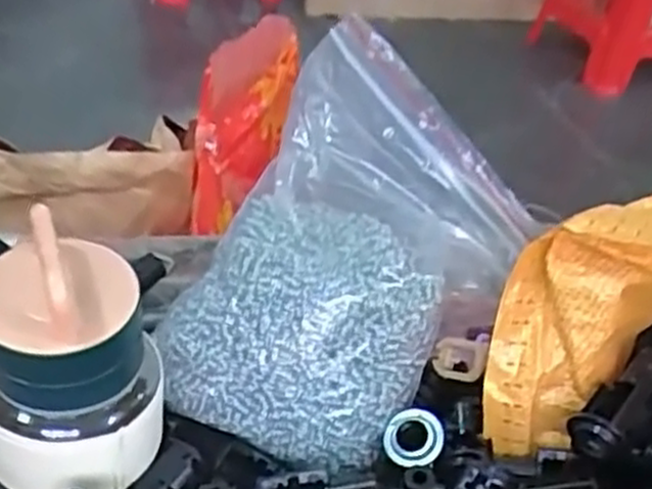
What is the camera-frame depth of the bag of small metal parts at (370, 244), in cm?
38.1
